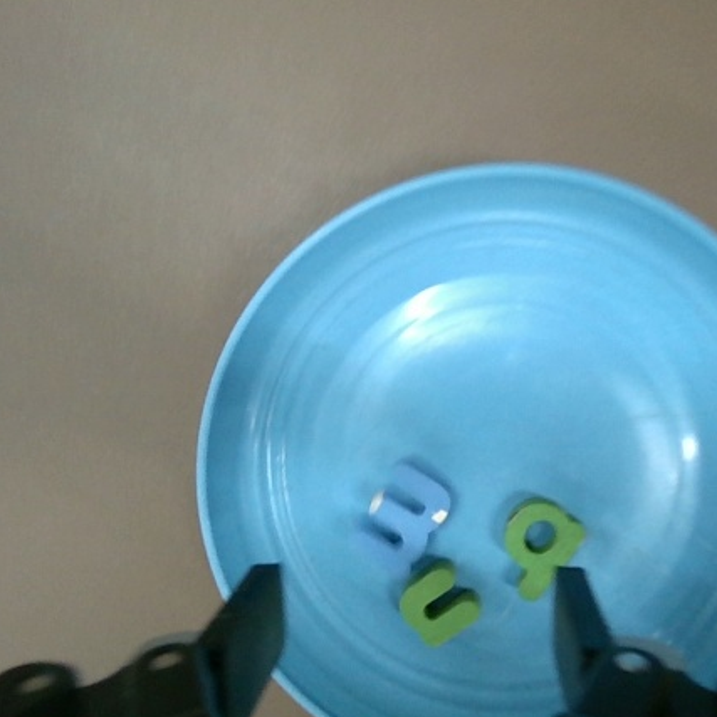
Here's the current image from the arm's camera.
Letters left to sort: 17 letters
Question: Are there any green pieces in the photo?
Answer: Yes, there are.

Question: Check whether the blue plate seen at (586, 348) lies right of the TCP.
Answer: Yes

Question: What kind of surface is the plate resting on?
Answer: It is resting on a plain brownish-beige surface.

Question: The pale blue letter seen at (410, 507) sideways from the fingers: how far? I need it in centimeters.
Answer: 0.6 centimetres left, roughly.

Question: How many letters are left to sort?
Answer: 17 letters

Question: How far forward along the approach axis does the pale blue letter seen at (410, 507) sit relative to the gripper's fingertips? I need it in centimeters.
Answer: Around 6.3 centimetres forward.

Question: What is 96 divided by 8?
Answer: 12

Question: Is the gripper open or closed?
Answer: The gripper is open, with its two dark fingers spread apart.

